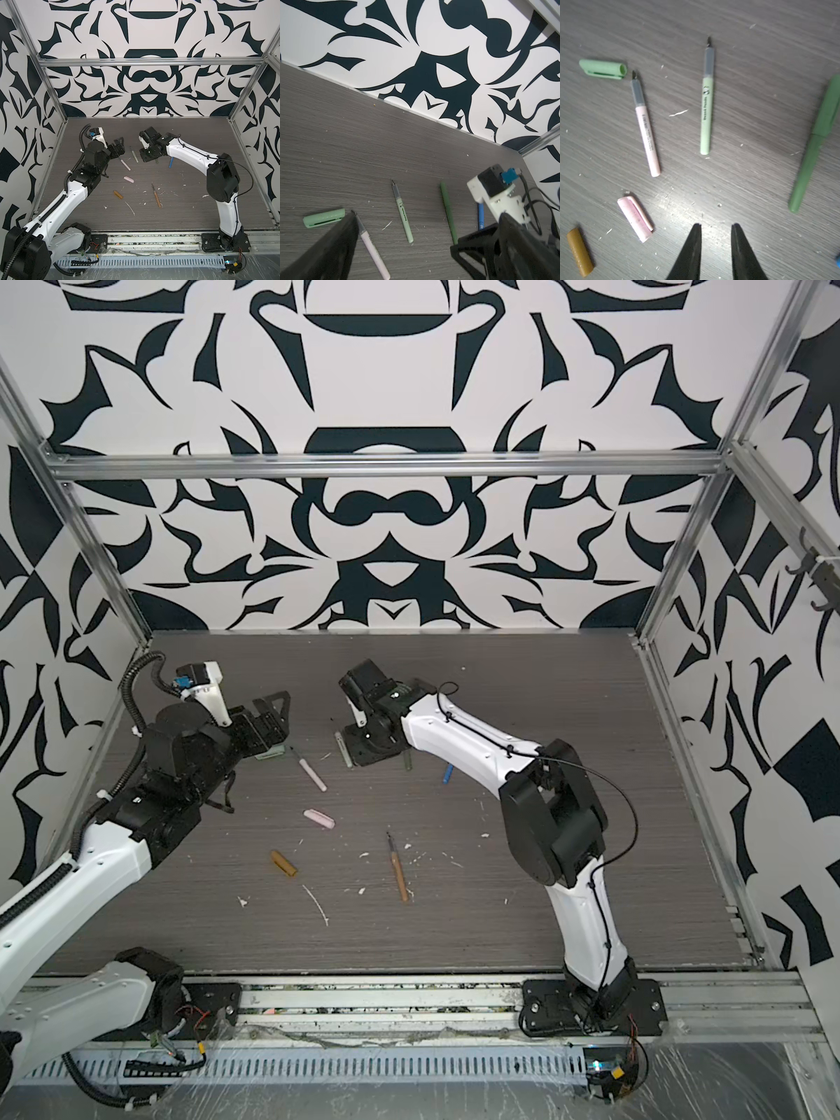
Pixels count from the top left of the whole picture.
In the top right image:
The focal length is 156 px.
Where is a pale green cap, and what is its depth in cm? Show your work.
Position in the image: (602, 69)
Edge pixels: (579, 66), (627, 72)
Size in the image = √((627 − 579)² + (72 − 66)²) = 48 px
Physical size ≈ 6.0 cm
Depth = focal length × physical size ÷ size in the image = 156 × 6.0 ÷ 48 = 19.5 cm
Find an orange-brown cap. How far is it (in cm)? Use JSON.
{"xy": [579, 252], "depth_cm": 20.5}
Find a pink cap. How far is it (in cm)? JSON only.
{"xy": [635, 219], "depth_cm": 19.1}
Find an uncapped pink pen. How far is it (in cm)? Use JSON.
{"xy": [645, 126], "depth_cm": 18.6}
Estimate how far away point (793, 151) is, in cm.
17.3
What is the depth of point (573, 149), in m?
0.212
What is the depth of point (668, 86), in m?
0.190
